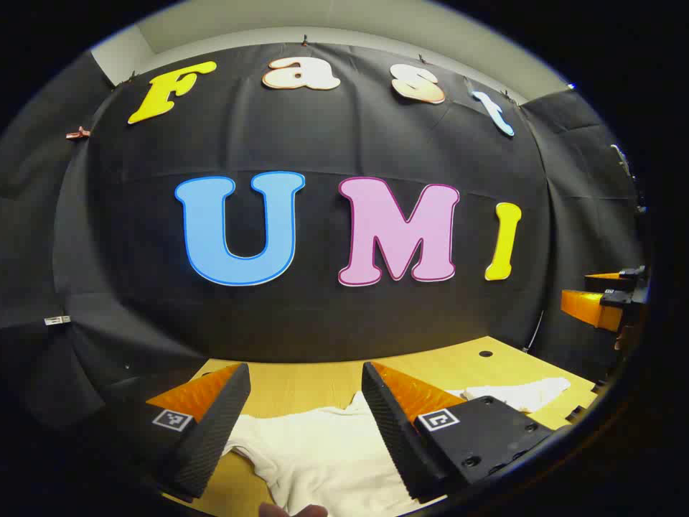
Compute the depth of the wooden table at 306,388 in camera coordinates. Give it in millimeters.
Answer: approx. 524 millimeters
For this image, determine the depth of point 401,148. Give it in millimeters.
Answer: approx. 570 millimeters
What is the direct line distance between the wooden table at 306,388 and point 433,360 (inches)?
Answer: approx. 17.3 inches
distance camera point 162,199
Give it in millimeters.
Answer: approx. 449 millimeters
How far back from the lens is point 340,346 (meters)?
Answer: approx. 0.659 meters
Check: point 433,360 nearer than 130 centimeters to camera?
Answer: yes
